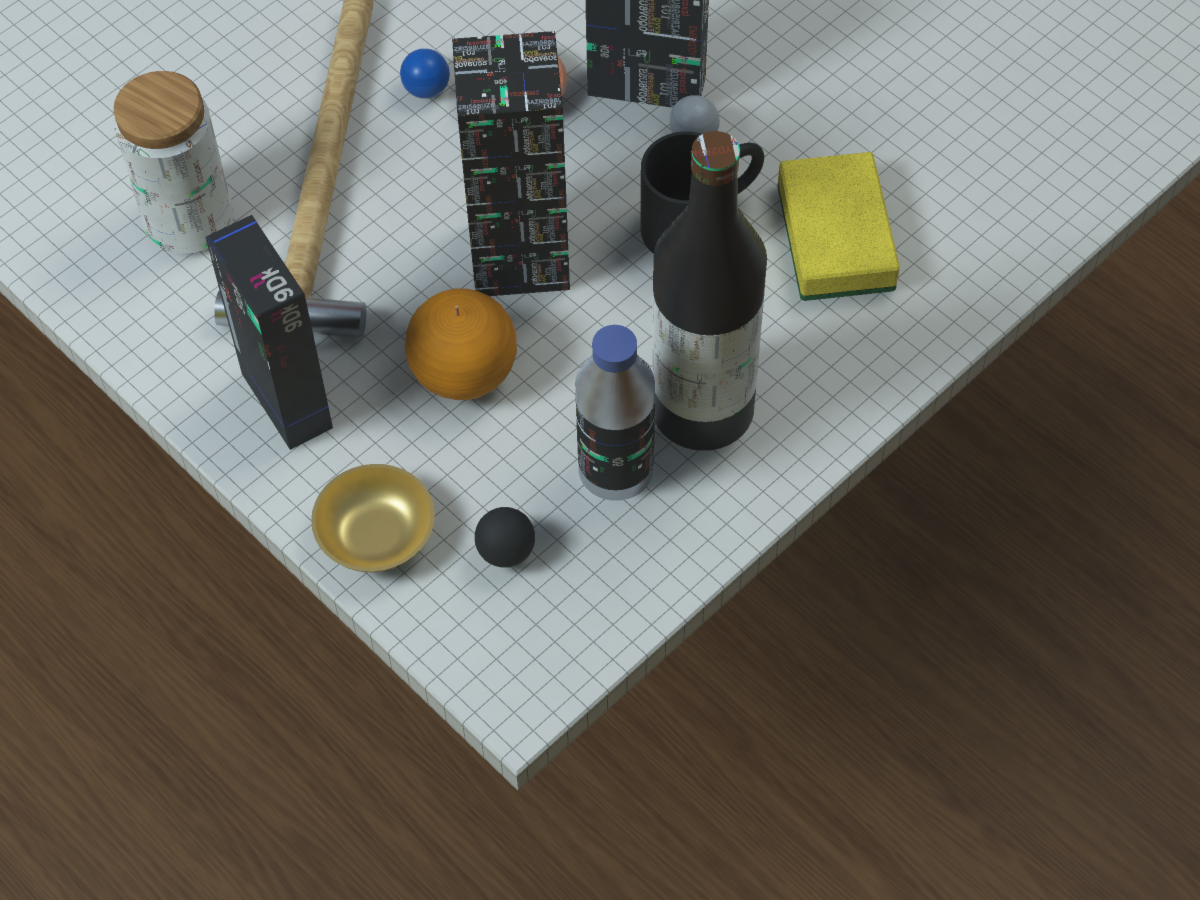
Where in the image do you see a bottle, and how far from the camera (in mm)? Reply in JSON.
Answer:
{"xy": [615, 416], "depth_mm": 1550}

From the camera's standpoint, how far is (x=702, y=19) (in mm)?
1744

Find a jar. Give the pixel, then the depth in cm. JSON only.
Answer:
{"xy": [172, 160], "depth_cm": 166.2}

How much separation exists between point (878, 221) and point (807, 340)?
10.8cm

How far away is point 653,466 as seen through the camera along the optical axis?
65.13 inches

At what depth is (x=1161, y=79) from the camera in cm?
184.4

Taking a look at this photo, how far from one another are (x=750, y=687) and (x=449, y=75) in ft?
2.67

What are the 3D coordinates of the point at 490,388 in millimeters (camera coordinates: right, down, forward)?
(-80, -45, 1663)

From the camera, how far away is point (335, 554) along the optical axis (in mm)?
1610

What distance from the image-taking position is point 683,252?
1.50m

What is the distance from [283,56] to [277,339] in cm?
39.7

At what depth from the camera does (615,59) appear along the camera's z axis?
1797 millimetres

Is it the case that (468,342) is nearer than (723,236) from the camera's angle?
No

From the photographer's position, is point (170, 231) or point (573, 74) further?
point (573, 74)

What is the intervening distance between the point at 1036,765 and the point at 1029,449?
375mm

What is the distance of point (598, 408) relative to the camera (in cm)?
155.0

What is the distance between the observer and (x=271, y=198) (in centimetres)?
179.2

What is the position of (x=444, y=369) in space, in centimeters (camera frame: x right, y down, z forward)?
(-11.1, -5.8, 163.9)
